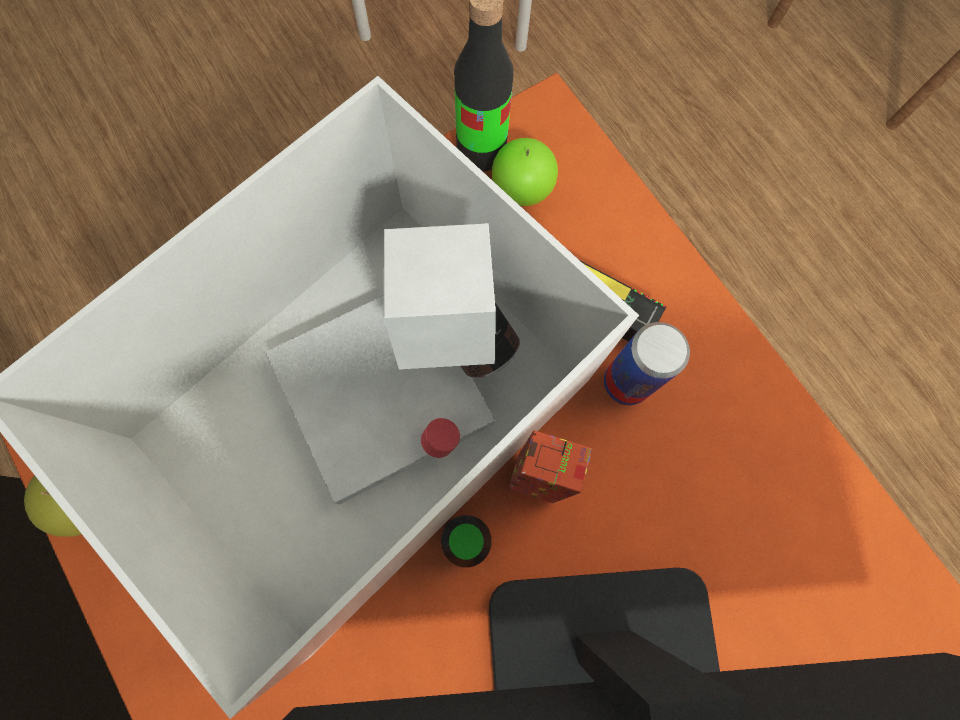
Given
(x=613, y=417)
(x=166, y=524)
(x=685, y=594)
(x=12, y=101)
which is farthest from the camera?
(x=12, y=101)

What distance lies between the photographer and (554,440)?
0.52m

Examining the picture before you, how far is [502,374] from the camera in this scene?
0.71 metres

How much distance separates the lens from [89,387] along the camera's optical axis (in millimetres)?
565

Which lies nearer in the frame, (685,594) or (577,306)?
(577,306)

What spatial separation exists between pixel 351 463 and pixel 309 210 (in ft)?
0.83

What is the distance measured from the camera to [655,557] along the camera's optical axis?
2.184ft

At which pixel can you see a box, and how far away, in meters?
(368, 400), 0.673 meters

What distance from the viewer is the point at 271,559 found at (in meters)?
0.66

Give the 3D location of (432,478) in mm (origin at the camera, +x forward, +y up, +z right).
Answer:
(680, -124, -50)

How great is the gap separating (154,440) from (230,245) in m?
0.25

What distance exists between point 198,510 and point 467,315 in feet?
1.26

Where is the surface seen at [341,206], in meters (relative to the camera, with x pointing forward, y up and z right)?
(0.655, 0.155, -0.140)

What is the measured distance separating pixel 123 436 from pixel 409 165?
1.325ft

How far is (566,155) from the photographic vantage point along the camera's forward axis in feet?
2.58

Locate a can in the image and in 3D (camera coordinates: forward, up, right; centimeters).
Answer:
[647, 363], at (58.0, -0.3, 15.0)

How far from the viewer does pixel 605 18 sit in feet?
5.28

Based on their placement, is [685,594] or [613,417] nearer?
[685,594]

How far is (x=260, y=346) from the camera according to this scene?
2.343ft
